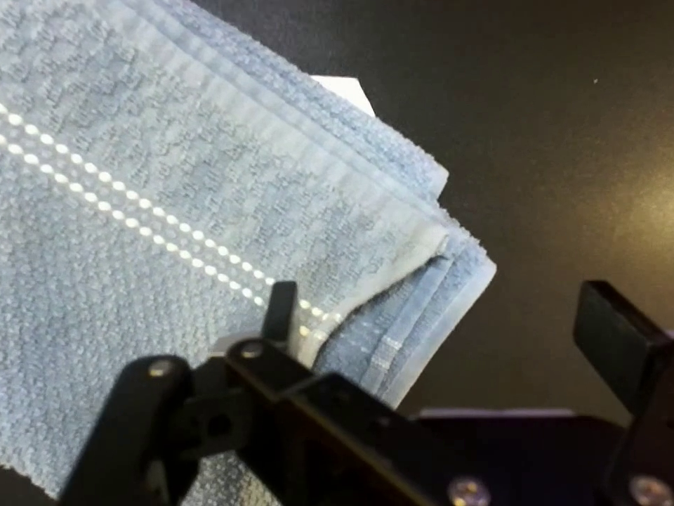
**Question:** Along the viewing direction, how far away is the white tag at (x=348, y=92)? (in cm)
**Answer:** 24.3 centimetres

**Question:** Camera-to-pixel (x=672, y=211) range? (in cm)
**Answer:** 28.1 centimetres

**Question:** Which is closest to the camera between pixel (x=638, y=270) and pixel (x=142, y=391)?
**Answer:** pixel (x=142, y=391)

**Question:** Of pixel (x=516, y=306) and pixel (x=159, y=119), which has the smaller depth?
**Answer:** pixel (x=159, y=119)

**Question:** I'm wondering how far the white tag at (x=348, y=92) is from pixel (x=672, y=211). (in cm)
**Answer:** 19.1 centimetres

